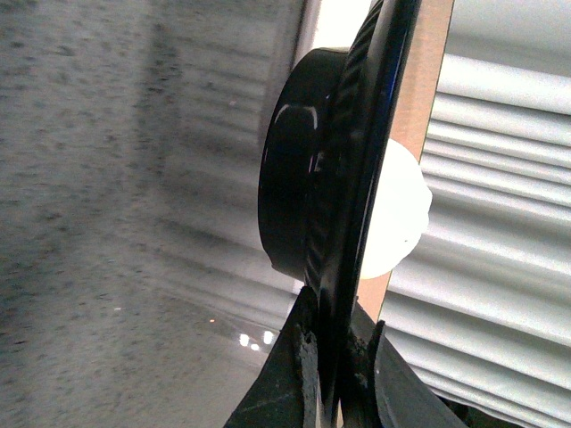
Q: Range to the spot at (x=445, y=194)?
A: 54.8 centimeters
Q: Along the viewing direction, how far away is the spot at (x=96, y=230)?
A: 12.5 centimeters
Q: Give me the depth of the spot at (x=244, y=65).
A: 21.6 centimeters
Q: What depth would a depth sensor at the camera report for the spot at (x=182, y=83)?
A: 15.4 centimeters
Q: How far is the spot at (x=445, y=194) to the spot at (x=353, y=57)?
A: 52.1 centimeters
